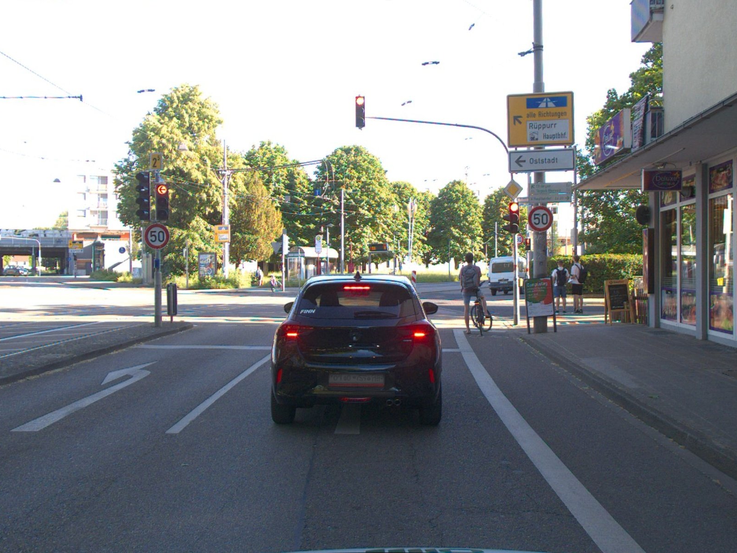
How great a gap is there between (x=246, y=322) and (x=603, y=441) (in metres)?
14.9

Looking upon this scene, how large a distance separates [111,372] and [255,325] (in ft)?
29.1

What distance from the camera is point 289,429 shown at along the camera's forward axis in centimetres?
697

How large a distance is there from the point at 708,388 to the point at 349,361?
14.4 ft

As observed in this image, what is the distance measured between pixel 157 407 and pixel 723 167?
10228 millimetres

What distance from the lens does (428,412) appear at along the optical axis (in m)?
7.17

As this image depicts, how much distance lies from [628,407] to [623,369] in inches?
73.7

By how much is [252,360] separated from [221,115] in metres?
51.0

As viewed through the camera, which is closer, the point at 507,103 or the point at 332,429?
the point at 332,429

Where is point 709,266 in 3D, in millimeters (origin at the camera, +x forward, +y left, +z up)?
(13567, -6282, 171)

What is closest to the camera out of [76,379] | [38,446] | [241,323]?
[38,446]

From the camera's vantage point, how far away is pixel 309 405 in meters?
7.37

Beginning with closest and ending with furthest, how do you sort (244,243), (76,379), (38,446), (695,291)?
(38,446) → (76,379) → (695,291) → (244,243)

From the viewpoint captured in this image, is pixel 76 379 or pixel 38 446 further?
pixel 76 379

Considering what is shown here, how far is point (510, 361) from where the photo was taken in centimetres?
1245

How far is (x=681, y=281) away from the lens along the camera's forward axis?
49.8 ft

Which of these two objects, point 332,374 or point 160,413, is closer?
point 332,374

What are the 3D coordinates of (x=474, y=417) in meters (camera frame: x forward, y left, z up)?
(7.73, -1.11, -1.40)

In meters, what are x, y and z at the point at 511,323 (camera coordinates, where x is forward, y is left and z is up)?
(21.08, -4.08, -1.27)

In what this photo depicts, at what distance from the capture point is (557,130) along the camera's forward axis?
17326 millimetres

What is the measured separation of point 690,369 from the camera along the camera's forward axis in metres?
9.87

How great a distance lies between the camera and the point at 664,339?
13.8 meters

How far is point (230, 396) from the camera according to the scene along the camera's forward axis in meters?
8.97
